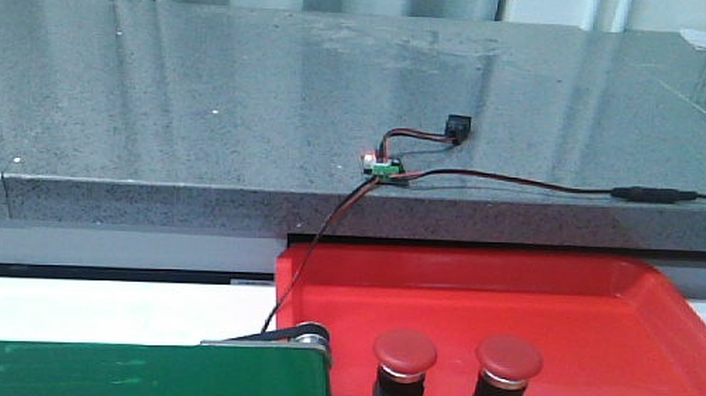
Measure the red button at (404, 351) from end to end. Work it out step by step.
Physical size ~ 3.6 cm
Edge pixels: (375, 351), (436, 351)
Size in pixels = 436 - 375 = 61 px
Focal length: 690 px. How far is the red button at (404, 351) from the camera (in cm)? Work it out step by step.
Depth = focal length * physical size / size in pixels = 690 * 3.6 / 61 = 40.7 cm
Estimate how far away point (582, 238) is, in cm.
57.0
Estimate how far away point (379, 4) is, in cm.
111.2
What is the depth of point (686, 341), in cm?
53.1
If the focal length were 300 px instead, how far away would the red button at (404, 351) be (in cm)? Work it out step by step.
Depth = focal length * physical size / size in pixels = 300 * 3.6 / 61 = 17.7 cm
